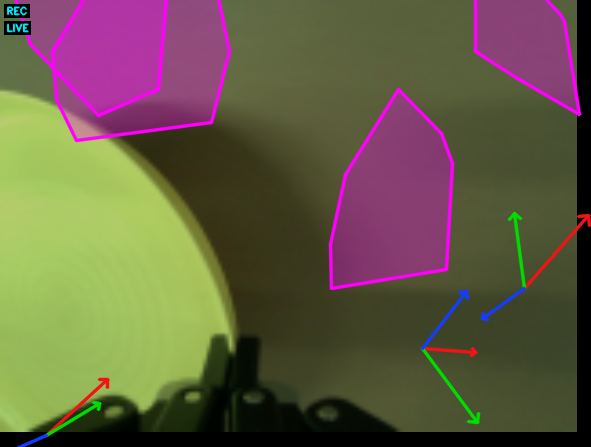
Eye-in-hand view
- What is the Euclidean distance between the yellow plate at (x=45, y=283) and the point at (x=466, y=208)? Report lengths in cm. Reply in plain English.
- That's roughly 18.4cm.
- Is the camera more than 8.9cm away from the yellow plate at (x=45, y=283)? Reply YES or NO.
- YES
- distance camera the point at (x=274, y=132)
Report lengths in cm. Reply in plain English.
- 19.4cm or so.
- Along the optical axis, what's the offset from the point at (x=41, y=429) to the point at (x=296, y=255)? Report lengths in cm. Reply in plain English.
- The point at (x=296, y=255) is farther by 10.5cm.
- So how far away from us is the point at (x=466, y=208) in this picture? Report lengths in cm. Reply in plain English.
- Around 18.6cm.
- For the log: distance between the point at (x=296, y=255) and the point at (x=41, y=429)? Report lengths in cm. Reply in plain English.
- It comes to 12.5cm.
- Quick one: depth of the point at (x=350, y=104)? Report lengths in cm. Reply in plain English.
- I'd say 18.3cm.
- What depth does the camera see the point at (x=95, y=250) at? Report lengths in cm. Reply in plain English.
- Approximately 18.6cm.
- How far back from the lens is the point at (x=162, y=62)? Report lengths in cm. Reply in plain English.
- About 19.6cm.
